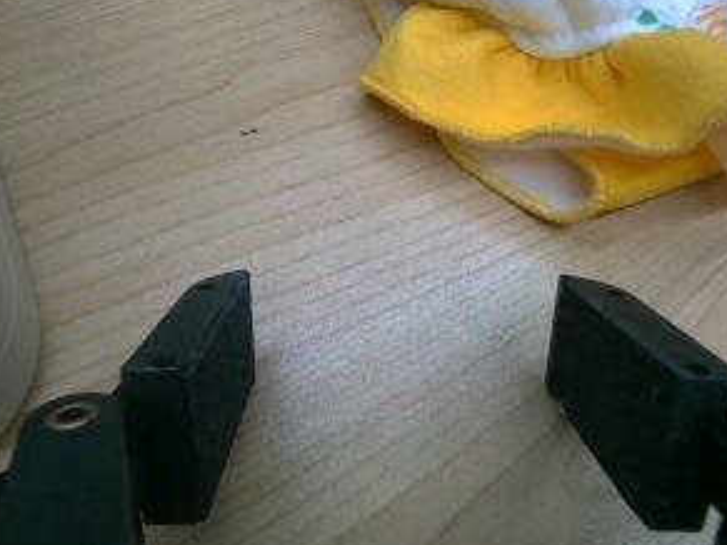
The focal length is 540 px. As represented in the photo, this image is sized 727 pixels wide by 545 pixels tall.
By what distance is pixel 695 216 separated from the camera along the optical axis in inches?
5.10

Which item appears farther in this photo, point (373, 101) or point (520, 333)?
point (373, 101)

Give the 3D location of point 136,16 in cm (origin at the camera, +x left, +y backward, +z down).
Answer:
(6.9, -16.4, -7.8)

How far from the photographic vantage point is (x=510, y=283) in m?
0.119

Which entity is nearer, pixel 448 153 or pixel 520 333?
pixel 520 333

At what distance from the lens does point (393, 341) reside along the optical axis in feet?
0.364

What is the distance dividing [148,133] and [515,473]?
4.63 inches

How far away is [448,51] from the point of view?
0.131 m

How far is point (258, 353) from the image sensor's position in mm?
109

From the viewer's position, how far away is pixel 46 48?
0.156 meters

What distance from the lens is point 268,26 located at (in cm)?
16.3

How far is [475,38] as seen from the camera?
0.132 metres

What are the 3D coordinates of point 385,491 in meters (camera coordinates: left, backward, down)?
(-0.004, -0.096, 0.039)

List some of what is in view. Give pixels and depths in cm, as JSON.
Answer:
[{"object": "yellow ruffle", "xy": [620, 106], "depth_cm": 12.1}]

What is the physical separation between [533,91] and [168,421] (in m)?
0.112

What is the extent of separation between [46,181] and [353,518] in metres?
0.107

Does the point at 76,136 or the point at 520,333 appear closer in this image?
the point at 520,333
